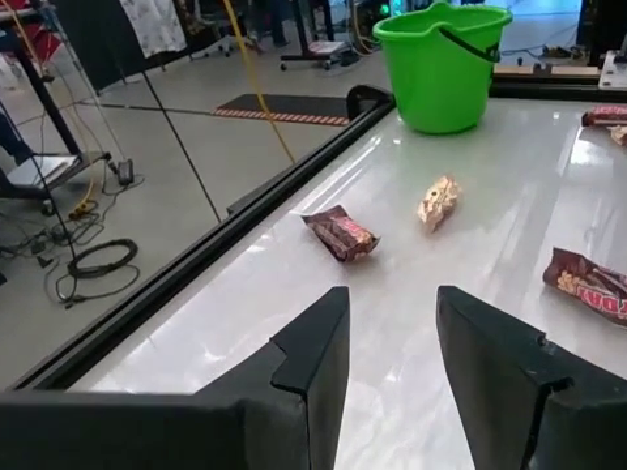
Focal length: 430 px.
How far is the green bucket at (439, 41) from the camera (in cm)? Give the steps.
Real size ~ 12.8 cm
Edge pixels: (392, 84), (497, 51)
Size in pixels = sqrt((497 - 392)**2 + (84 - 51)**2) = 110 px
Distance = focal length * real size / size in pixels = 430 * 12.8 / 110 = 50.0 cm
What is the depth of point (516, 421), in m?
0.07
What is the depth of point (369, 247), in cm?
35.9
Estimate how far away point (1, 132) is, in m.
2.41
